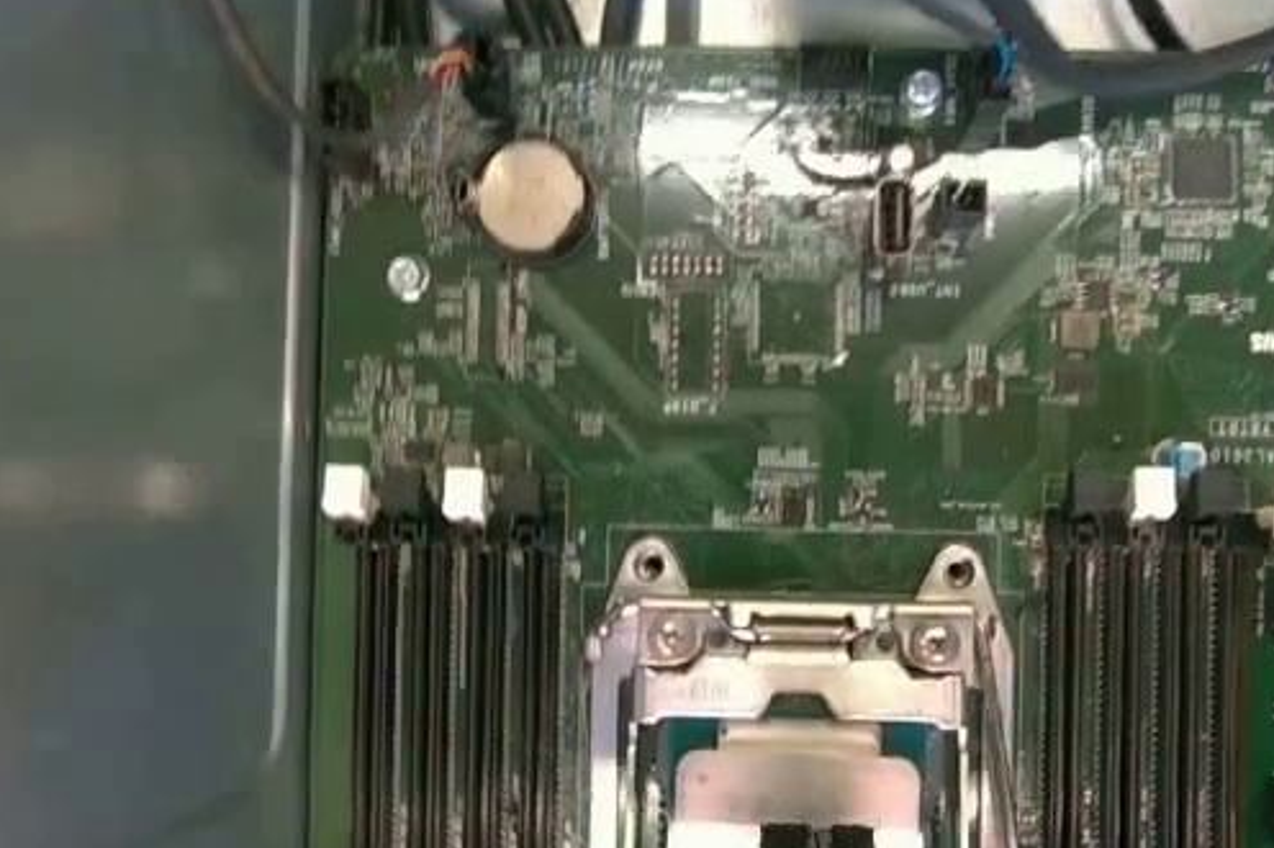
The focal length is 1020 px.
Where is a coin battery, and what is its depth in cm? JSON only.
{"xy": [532, 196], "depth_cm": 18.3}
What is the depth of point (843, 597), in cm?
18.3
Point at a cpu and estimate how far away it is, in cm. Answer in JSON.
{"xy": [784, 779], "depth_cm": 17.2}
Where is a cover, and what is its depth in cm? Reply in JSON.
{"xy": [797, 641], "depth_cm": 17.9}
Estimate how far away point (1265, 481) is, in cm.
18.4
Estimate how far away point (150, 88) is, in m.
0.142
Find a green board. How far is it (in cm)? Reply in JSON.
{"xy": [797, 337], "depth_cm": 18.7}
